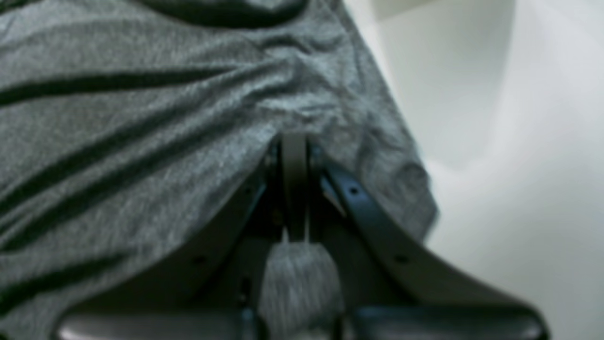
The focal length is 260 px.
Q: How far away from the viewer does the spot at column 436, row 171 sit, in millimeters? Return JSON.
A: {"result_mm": 170}
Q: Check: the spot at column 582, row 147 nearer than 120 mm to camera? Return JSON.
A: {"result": false}
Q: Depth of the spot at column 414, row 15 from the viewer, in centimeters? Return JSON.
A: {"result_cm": 23.1}
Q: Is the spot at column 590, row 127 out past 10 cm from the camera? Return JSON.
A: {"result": true}
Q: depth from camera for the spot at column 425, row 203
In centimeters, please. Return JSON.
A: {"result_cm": 15.9}
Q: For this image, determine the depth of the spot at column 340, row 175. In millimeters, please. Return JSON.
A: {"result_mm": 88}
